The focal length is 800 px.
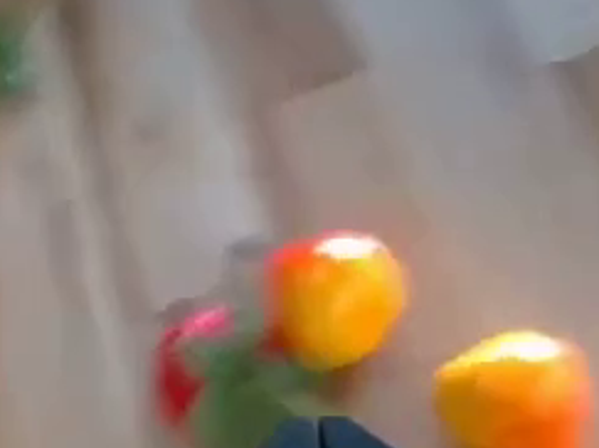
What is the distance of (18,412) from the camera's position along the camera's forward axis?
0.204 m

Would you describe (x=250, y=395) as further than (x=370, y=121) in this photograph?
No

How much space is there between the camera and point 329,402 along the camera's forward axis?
19.3 centimetres

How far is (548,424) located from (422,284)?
51 mm

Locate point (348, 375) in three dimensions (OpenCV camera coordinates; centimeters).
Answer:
(1.2, 3.7, 19.5)

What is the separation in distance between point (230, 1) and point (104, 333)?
111 millimetres

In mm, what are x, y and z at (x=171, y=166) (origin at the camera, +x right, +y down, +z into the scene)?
(-37, -16, 230)

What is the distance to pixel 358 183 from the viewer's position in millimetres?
218

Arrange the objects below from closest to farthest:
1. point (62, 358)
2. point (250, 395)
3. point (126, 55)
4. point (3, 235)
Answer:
1. point (250, 395)
2. point (62, 358)
3. point (3, 235)
4. point (126, 55)

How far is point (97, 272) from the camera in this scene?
0.718 feet

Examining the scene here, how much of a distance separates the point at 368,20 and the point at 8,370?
14.2 cm

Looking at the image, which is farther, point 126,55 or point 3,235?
point 126,55

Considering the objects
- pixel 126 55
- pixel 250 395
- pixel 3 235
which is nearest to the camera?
pixel 250 395

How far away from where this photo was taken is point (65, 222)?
22.7 cm

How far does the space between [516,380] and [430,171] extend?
2.78 inches

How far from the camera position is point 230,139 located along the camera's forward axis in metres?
0.231

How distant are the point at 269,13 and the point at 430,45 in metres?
0.050

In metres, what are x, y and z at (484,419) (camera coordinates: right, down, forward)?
(0.038, 0.041, 0.165)

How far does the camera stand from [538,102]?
0.220 metres

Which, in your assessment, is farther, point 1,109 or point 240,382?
point 1,109

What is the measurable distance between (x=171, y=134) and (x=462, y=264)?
92 mm

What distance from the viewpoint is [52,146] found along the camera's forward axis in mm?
240

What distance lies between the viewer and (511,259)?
20.2 centimetres
